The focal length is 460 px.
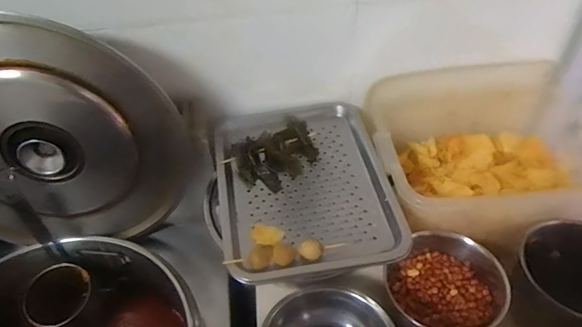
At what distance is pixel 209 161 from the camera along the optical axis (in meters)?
0.787

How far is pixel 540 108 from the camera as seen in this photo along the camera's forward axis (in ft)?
2.887

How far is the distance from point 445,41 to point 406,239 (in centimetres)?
36.5

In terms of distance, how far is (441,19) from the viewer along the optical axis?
0.766 meters

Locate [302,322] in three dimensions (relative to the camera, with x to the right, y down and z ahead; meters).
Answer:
(0.017, 0.243, 0.689)

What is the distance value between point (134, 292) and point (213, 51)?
520mm

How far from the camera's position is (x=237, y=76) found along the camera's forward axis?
0.875 metres

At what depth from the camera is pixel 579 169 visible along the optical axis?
804mm

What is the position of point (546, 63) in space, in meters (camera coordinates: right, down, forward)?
(0.444, -0.174, 0.832)

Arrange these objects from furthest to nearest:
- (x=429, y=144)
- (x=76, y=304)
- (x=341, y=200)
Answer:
(x=429, y=144)
(x=76, y=304)
(x=341, y=200)

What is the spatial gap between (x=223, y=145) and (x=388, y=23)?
0.338 m

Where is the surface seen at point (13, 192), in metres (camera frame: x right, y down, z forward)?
(-0.448, 0.046, 0.713)

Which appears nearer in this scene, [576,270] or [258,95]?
[576,270]

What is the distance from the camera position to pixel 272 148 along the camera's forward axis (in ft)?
2.560

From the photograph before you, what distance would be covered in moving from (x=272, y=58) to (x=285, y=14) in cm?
8.2

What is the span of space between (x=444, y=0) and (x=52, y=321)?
0.854 meters

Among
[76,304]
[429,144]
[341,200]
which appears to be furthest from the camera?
[429,144]

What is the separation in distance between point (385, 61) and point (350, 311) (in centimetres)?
42.2

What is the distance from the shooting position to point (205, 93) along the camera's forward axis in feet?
2.724

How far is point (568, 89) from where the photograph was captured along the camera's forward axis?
85.4 cm

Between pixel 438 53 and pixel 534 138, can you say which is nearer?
pixel 438 53

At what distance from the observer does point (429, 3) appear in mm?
739
